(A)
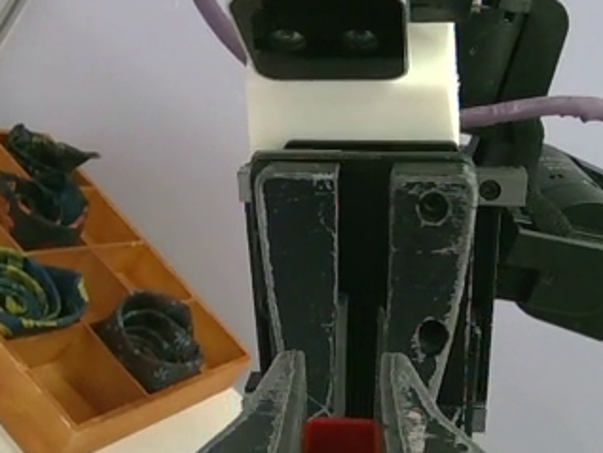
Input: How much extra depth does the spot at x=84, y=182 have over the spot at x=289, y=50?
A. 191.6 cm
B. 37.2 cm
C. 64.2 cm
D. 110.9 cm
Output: C.
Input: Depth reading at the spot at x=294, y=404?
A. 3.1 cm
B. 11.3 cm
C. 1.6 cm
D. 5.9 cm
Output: B.
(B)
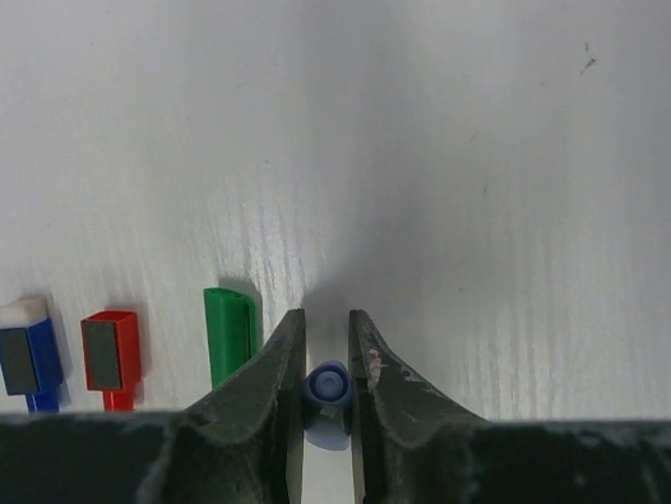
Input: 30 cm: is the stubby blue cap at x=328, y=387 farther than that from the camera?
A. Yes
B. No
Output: B.
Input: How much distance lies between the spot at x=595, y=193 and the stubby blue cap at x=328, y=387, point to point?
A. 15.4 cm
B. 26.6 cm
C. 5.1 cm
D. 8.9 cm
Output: D.
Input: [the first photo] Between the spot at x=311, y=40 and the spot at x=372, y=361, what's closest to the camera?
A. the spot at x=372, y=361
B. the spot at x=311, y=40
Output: B.
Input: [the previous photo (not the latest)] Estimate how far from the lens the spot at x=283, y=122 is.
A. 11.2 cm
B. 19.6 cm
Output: B.
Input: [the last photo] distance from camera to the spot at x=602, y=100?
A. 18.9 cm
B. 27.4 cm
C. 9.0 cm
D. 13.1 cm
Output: D.
